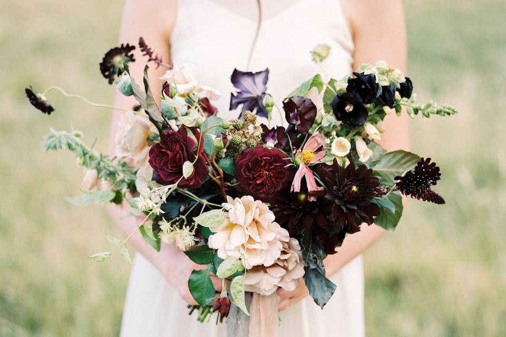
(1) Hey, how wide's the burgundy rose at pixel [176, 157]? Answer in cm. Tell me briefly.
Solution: 7.6 cm or so.
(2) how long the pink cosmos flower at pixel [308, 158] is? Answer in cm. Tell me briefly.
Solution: Estimated 8.4 cm.
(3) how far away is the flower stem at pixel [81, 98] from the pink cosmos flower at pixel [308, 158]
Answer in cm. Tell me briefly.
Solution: roughly 33.0 cm
